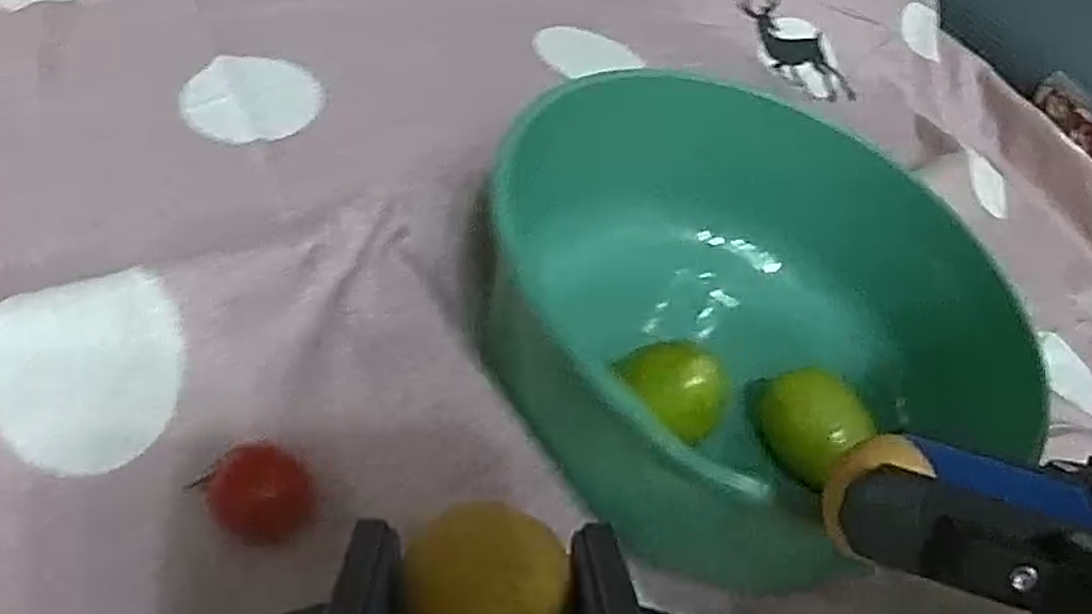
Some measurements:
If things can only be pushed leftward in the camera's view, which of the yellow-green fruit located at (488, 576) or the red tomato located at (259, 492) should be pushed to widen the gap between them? the red tomato
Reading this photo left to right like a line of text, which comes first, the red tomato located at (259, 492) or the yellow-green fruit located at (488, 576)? the red tomato
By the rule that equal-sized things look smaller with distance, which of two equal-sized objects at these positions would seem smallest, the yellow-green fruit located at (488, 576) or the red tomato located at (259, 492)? the red tomato
